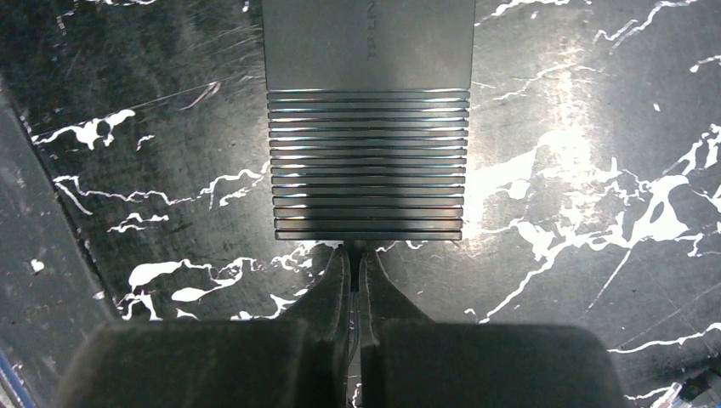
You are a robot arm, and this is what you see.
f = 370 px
Input: Checking: how far is point [607, 199] from point [521, 352]?
[A] 148 millimeters [B] 302 millimeters [C] 616 millimeters
Output: A
Input: the depth at point [521, 352]?
[A] 22 millimeters [B] 33 millimeters [C] 47 millimeters
Output: B
Input: What's the length of the vector from point [361, 241] to point [47, 160]?
[A] 136 millimeters [B] 70 millimeters [C] 264 millimeters
Output: A
Input: how far away is point [2, 259] from point [545, 153]
[A] 241 millimeters [B] 55 millimeters [C] 115 millimeters [D] 507 millimeters
Output: A
Input: What's the depth to point [2, 259]?
[A] 349 millimeters [B] 733 millimeters [C] 79 millimeters [D] 166 millimeters
Output: D
Input: what is distance of point [361, 241] to the camera
[A] 277 millimeters [B] 154 millimeters
Output: B
